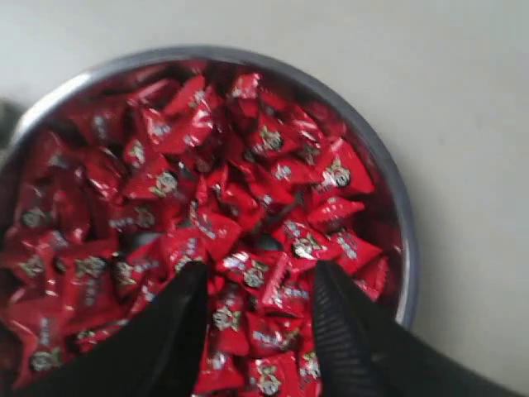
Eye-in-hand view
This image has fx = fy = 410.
Operator: Which way, and how far, should the hand shift sideways to be centered on the steel bowl @ [389, 177]?
Robot: right by 0.068 metres
Operator: Report the distance the steel bowl @ [389, 177] lies ahead of the fingertips along the gripper's heading.
Robot: about 0.100 metres
Operator: Is the red candies @ [165, 183] within a radius of 0.05 metres around the gripper fingertips? (Y/N)
Robot: N
